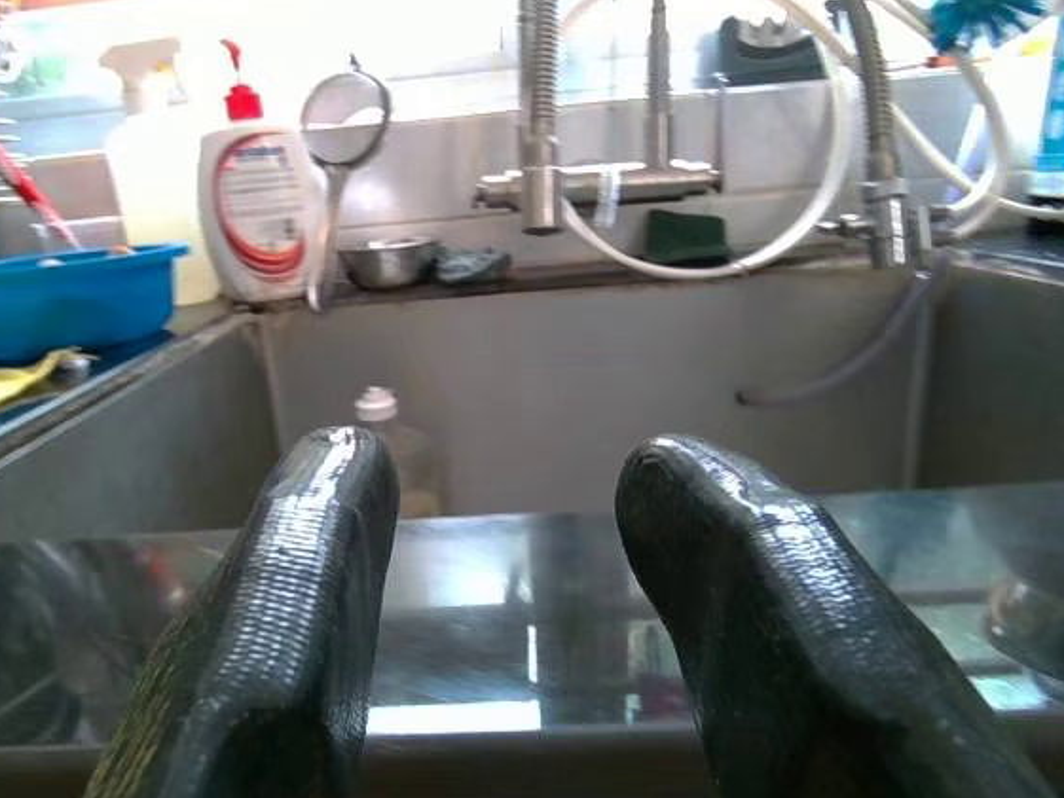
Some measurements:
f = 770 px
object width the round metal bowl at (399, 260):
3.6 centimeters.
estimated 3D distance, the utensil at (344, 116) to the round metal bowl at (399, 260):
12.8 centimeters.
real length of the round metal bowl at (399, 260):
6.9 centimeters.
